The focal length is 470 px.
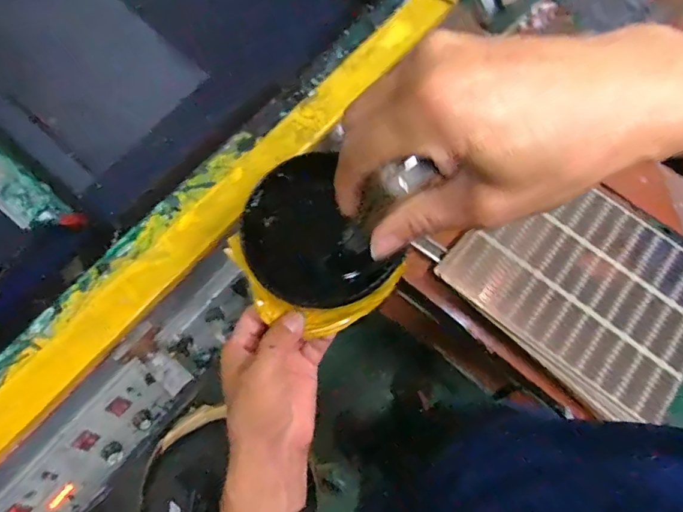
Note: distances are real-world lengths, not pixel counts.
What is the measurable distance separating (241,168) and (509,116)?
0.371m

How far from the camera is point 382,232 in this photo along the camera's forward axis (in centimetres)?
21.6

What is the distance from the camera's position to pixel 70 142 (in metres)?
0.563

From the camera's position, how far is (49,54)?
0.612 meters

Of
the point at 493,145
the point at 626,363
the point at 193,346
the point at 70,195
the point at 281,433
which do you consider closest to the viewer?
the point at 493,145

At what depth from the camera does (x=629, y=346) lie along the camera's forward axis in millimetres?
843

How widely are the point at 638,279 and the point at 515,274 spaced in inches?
9.37

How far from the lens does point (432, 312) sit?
1.117 metres

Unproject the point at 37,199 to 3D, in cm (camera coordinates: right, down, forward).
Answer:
(-29.0, -5.4, 45.0)

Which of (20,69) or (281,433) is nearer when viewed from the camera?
(281,433)

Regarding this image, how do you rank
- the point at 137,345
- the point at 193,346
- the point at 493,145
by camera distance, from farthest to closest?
the point at 193,346
the point at 137,345
the point at 493,145

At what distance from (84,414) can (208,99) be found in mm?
448

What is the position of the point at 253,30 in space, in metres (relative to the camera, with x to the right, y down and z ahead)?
(-0.110, -0.282, 0.585)

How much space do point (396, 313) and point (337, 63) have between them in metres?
0.701

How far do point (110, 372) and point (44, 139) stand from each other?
0.311 meters

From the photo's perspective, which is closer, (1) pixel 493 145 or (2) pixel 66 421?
(1) pixel 493 145

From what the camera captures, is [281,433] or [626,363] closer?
[281,433]

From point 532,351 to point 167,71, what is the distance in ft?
2.467

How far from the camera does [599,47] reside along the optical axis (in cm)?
17.5

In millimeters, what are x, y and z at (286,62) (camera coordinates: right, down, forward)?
(-67, -235, 569)

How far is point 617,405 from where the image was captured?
2.684 ft

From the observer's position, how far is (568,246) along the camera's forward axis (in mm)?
883

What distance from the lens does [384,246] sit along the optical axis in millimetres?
218
